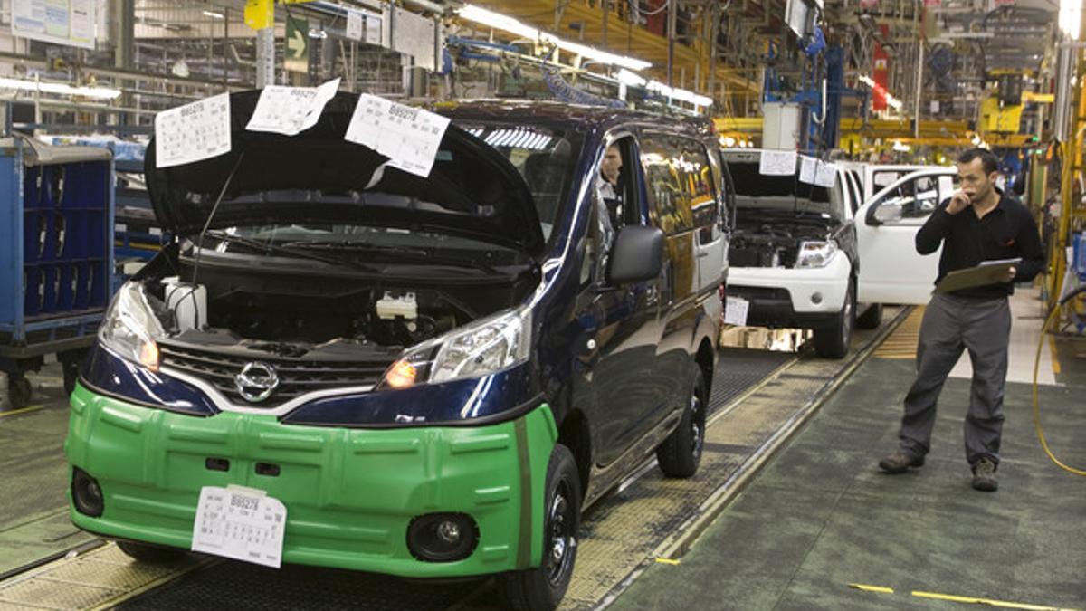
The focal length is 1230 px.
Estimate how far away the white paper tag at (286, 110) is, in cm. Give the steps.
Edge pixels: (246, 129), (340, 79)
True size ≈ 34.8 cm
Size in pixels = √((340 − 246)² + (129 − 79)²) = 106 px
Distance from the camera = focal length × true size ÷ size in pixels = 1230 × 34.8 ÷ 106 = 403.8 cm
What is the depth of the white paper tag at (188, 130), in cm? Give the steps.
Edge pixels: (154, 130), (231, 130)
True size ≈ 26.5 cm
Size in pixels = 231 − 154 = 77 px
Distance from the camera = focal length × true size ÷ size in pixels = 1230 × 26.5 ÷ 77 = 423.3 cm
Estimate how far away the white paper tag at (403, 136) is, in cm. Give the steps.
Edge pixels: (351, 116), (438, 149)
True size ≈ 29.9 cm
Size in pixels = √((438 − 351)² + (149 − 116)²) = 93 px
Distance from the camera = focal length × true size ÷ size in pixels = 1230 × 29.9 ÷ 93 = 395.5 cm
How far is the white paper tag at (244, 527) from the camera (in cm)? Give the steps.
Edge pixels: (195, 514), (284, 533)
True size ≈ 28.0 cm
Size in pixels = √((284 − 195)² + (533 − 514)²) = 91 px
Distance from the camera = focal length × true size ÷ size in pixels = 1230 × 28.0 ÷ 91 = 378.5 cm
